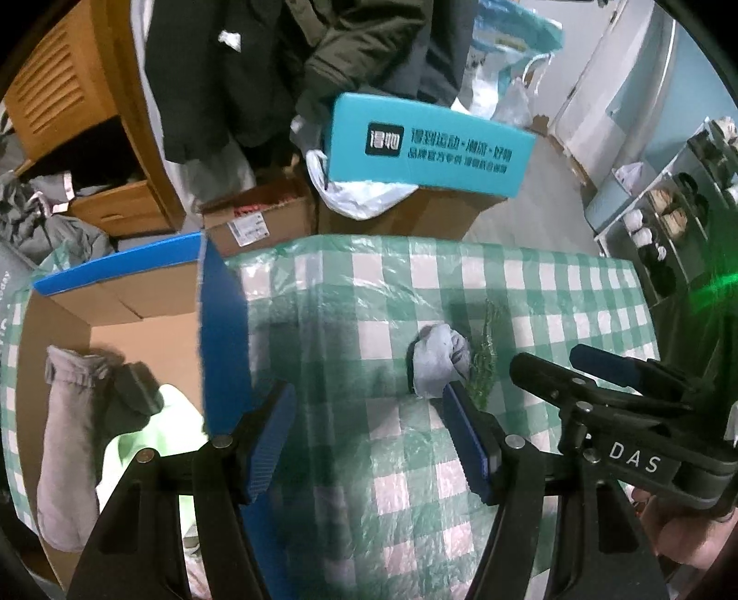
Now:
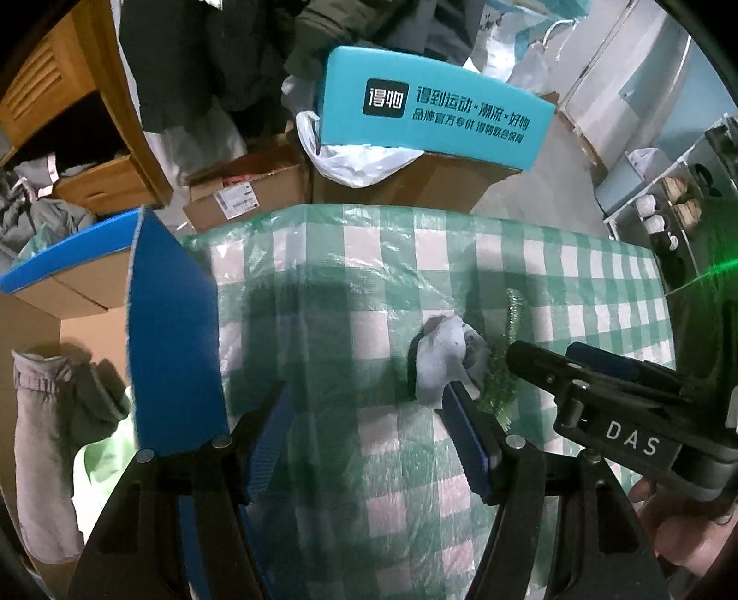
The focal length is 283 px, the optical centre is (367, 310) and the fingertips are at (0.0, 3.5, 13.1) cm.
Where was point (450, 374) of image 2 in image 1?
[441, 369]
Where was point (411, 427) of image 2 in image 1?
[411, 416]
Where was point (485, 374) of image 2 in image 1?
[469, 367]
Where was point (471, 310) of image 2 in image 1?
[459, 321]
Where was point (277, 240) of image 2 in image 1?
[298, 264]
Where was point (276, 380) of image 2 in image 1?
[283, 381]
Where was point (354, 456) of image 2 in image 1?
[364, 440]
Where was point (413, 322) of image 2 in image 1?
[410, 330]
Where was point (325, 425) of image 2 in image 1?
[339, 414]
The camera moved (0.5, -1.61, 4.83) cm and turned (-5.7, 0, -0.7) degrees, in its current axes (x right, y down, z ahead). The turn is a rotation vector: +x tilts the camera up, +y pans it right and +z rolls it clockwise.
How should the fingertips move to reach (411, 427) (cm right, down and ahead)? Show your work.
Match in image 1: (411, 416)
Lens distortion: small
Without the rotation = (411, 416) rotated by (5.7, 0, 0.7) degrees = (409, 385)
Disparity in y = 385 - 427 = -42 px
Pixels from centre = 385 - 310 = 75 px
Depth = (focal length * move down - pixels from centre * move ahead) / disparity = (283 * (-1.61) - 75 * 4.83) / (-42) = (-455.63 - 362.25) / (-42) = -817.88 / (-42) = 19.5 cm
Right of the camera: about 3.3 cm
Down from the camera: about 8.6 cm
From the fingertips = (right, down, depth) - fingertips = (3.3, 8.6, 19.5) - (0.0, 3.5, 13.1) = (3.3, 5.1, 6.4) cm
Between the fingers? no
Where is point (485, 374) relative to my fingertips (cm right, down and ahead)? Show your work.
Match in image 1: (469, 367)
Lens distortion: small
Without the rotation = (469, 367) rotated by (5.7, 0, 0.7) degrees = (467, 339)
Disparity in y = 339 - 374 = -35 px
Pixels from centre = 339 - 310 = 29 px
Depth = (focal length * move down - pixels from centre * move ahead) / disparity = (283 * (-1.61) - 29 * 4.83) / (-35) = (-455.63 - 140.07) / (-35) = -595.7 / (-35) = 17.0 cm
Right of the camera: about 7.7 cm
Down from the camera: about 4.1 cm
From the fingertips = (right, down, depth) - fingertips = (7.7, 4.1, 17.0) - (0.0, 3.5, 13.1) = (7.7, 0.6, 3.9) cm
Between the fingers? no
